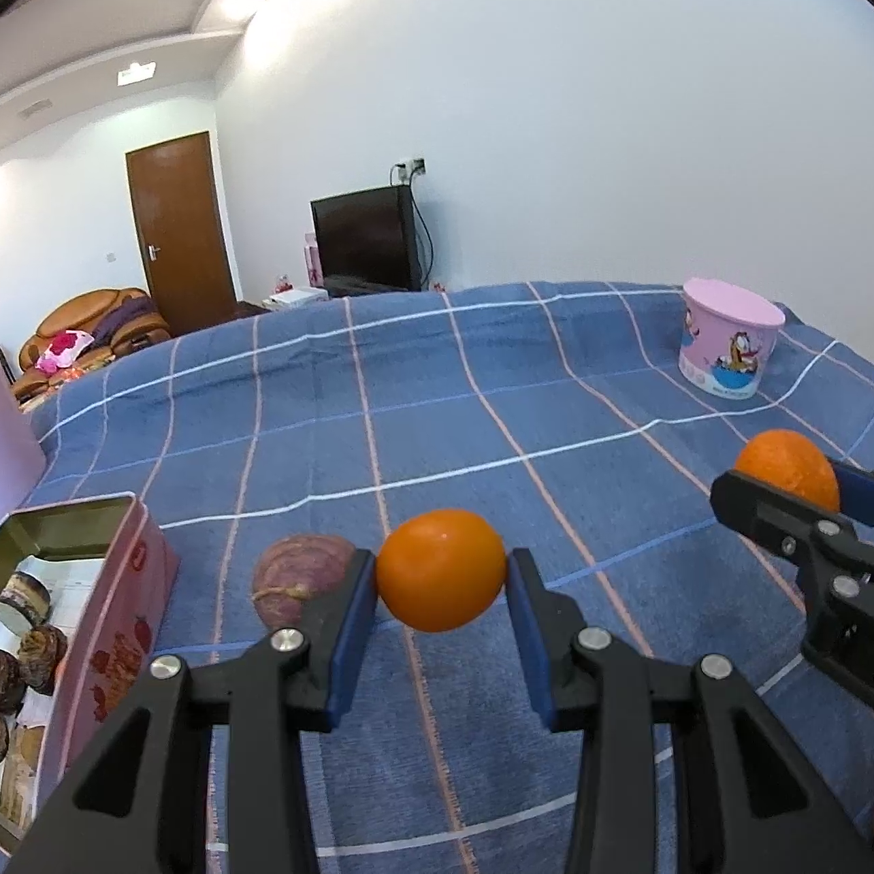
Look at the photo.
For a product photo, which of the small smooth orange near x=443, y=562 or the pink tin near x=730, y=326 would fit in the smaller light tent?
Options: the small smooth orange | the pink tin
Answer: the small smooth orange
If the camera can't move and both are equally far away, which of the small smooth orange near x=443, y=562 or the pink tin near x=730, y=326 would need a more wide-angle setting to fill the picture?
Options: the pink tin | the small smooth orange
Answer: the pink tin
